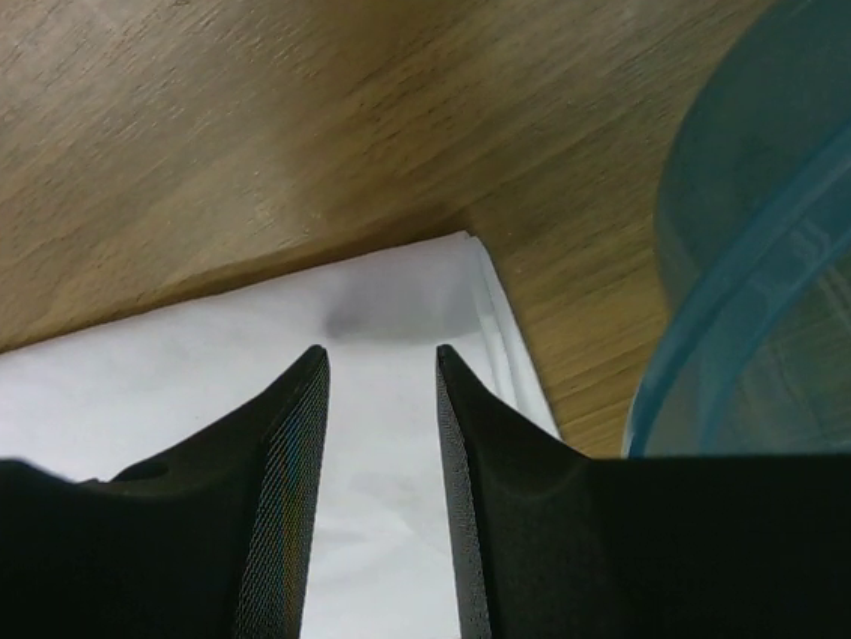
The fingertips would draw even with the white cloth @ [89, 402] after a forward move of 1.0 centimeters.
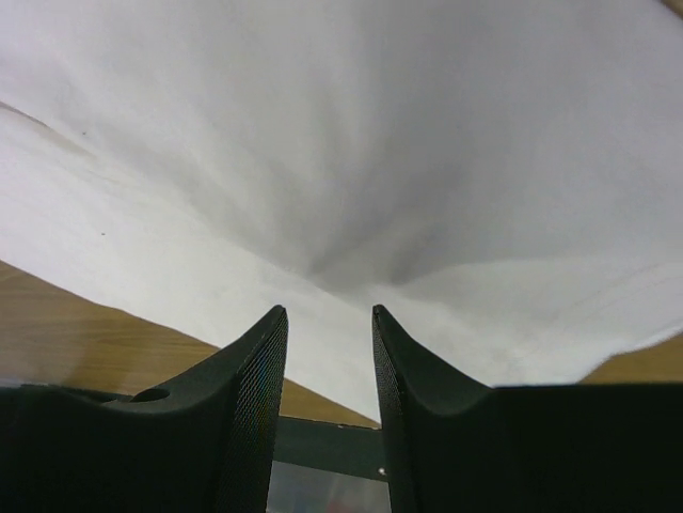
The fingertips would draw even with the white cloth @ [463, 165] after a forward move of 1.7 centimeters.
